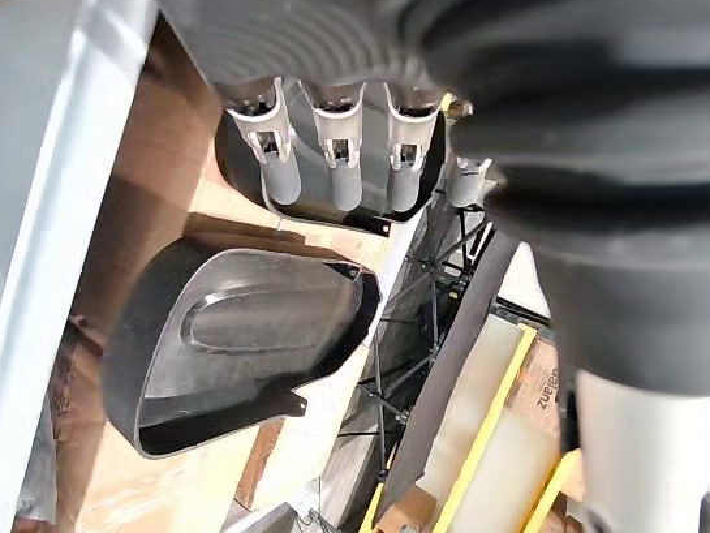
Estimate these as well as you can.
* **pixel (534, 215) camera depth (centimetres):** 6
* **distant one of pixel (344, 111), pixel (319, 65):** pixel (344, 111)
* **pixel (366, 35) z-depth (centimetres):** 7
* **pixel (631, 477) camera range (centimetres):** 6
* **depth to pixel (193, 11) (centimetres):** 8
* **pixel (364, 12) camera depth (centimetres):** 7
